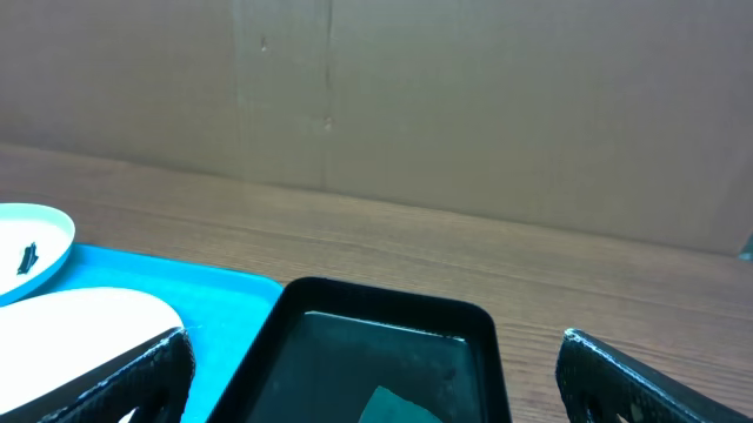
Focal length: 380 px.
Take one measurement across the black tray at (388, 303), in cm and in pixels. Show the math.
True size ≈ 19.5 cm
Edges: (248, 350), (498, 350)
Size in the image = 498 - 248 = 250 px
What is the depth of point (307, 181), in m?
0.654
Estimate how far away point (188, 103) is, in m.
0.630
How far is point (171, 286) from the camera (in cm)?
39.0
